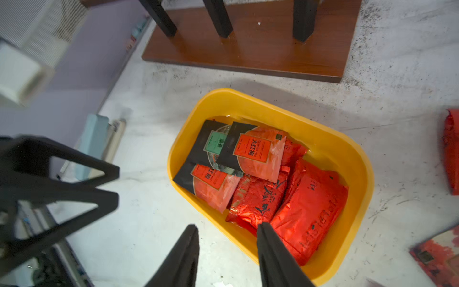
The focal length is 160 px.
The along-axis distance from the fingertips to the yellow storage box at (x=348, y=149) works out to 3.8 in.
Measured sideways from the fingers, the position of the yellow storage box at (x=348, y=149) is 5.3 in right.
